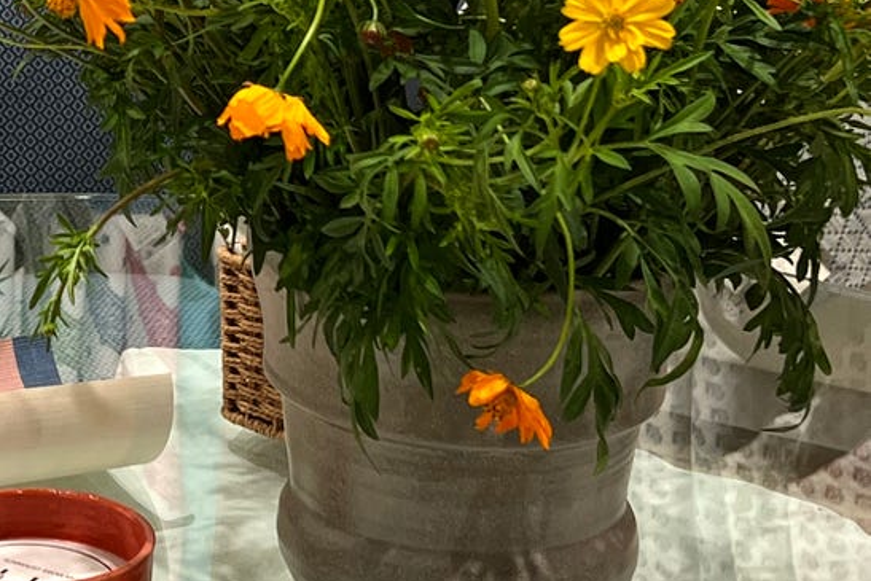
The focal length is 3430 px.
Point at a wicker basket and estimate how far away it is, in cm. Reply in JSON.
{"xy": [246, 352], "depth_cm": 191.1}
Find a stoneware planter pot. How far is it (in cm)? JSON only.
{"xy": [456, 524], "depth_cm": 155.3}
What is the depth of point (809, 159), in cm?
156.8
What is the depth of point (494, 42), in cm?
151.9
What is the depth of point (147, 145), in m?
1.60
